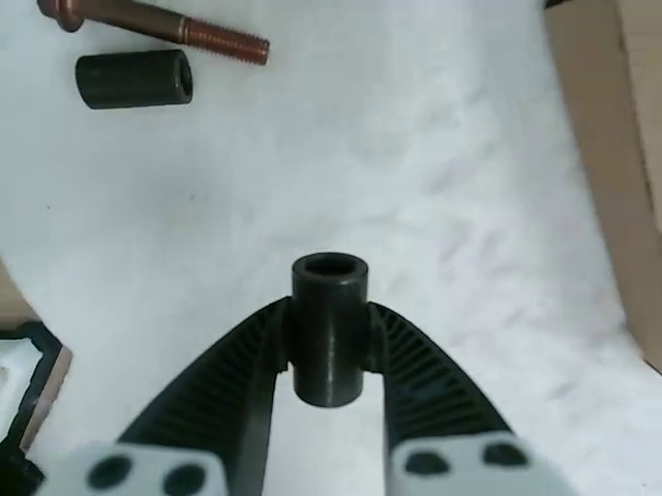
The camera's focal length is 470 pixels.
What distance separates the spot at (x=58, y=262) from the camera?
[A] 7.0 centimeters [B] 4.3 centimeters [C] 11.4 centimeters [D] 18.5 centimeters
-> [D] 18.5 centimeters
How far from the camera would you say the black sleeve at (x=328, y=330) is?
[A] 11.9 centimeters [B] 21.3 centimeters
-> [A] 11.9 centimeters
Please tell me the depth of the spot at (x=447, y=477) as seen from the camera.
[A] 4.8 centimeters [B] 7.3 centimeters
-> [B] 7.3 centimeters
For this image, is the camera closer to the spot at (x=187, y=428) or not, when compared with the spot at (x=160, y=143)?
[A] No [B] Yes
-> [B] Yes
